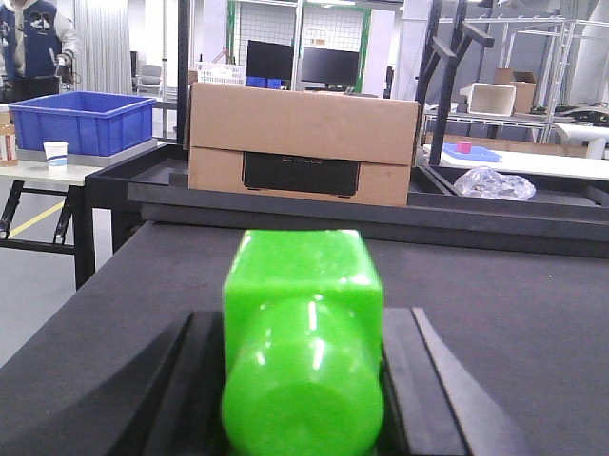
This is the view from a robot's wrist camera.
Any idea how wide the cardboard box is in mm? 210 mm
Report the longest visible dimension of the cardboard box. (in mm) 444 mm
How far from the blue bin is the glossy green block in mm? 1514 mm
